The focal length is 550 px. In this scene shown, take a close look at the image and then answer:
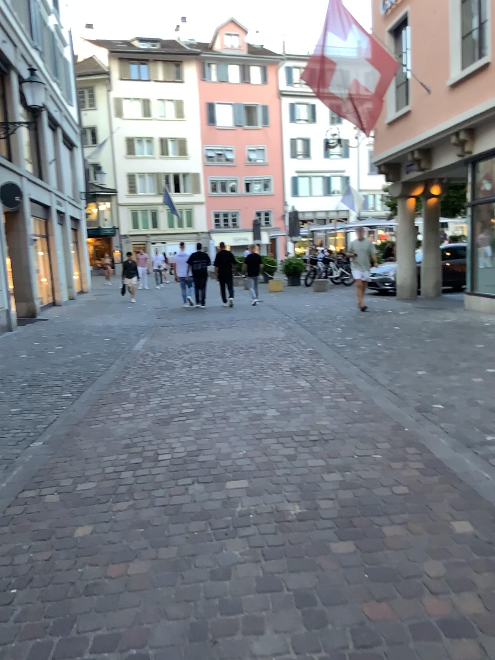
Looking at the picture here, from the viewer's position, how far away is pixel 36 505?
3018 mm

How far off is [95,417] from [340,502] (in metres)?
2.51

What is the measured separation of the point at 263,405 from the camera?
15.1 ft

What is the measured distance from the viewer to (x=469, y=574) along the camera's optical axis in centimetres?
213

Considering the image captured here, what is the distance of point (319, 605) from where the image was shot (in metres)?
1.98

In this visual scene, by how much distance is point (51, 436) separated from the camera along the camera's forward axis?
4.21 metres

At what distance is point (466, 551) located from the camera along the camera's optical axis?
2.29 metres

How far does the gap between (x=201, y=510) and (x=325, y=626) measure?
3.47ft

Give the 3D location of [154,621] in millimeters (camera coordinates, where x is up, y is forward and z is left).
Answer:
(-1069, 1953, 328)

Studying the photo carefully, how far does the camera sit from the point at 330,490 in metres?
2.95

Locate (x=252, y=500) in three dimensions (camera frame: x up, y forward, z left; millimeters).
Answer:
(-935, 2875, -33)

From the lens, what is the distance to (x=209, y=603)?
2035 mm

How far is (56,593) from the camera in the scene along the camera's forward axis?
2.16 metres

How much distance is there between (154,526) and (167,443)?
46.7 inches

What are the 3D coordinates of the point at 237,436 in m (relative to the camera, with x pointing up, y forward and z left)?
(-0.81, 3.90, 0.07)

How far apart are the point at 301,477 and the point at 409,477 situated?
1.98ft
